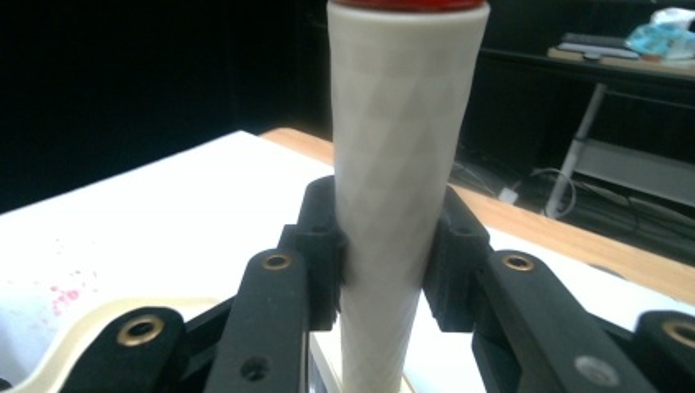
- Depth check: which is nearer the camera, point (300, 328) or point (669, 144)?
- point (300, 328)
- Tell me if point (27, 140) is beyond 44 centimetres from the camera.
- yep
- From the camera's point of view, is point (687, 118) or point (213, 318) farther away?
- point (687, 118)
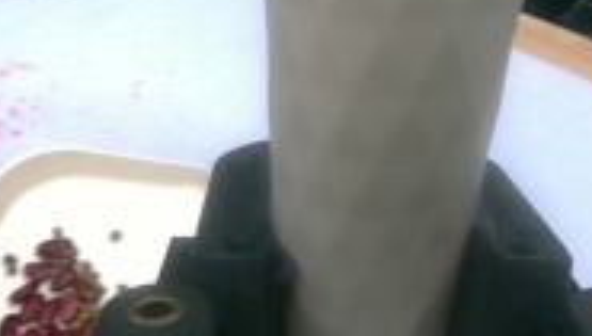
- Depth check: which is nearer the camera, point (81, 225) or point (401, 30)?
- point (401, 30)
- Tell me if point (584, 251) is beyond 20 centimetres from the camera.
- yep
- From the camera's point of view, is point (507, 273) or point (542, 145) farther away?
- point (542, 145)
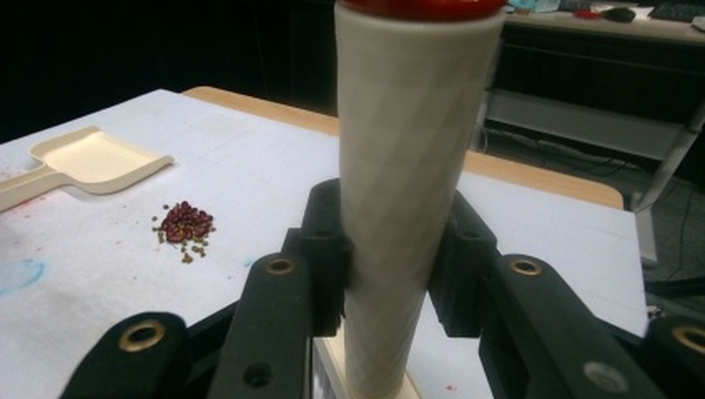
- Depth check: which is nearer the camera, point (458, 288) or point (516, 216)?
- point (458, 288)
- Tell me if point (374, 271) is beyond 20 centimetres from the camera.
- nope
- From the camera's point of view, is point (695, 208) or point (414, 220) farther away?
- point (695, 208)
